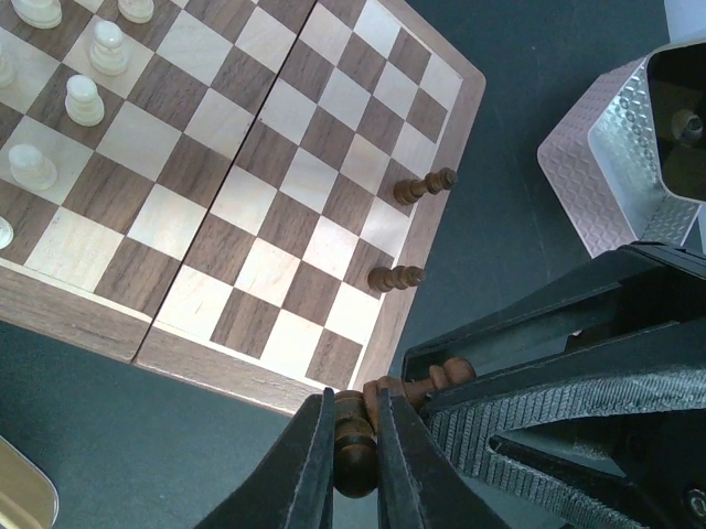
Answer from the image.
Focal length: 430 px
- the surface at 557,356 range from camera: 4 in
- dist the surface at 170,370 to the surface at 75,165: 4 in
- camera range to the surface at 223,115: 9 in
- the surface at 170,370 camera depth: 8 in
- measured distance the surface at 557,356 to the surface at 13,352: 9 in
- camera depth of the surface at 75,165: 8 in
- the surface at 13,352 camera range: 8 in
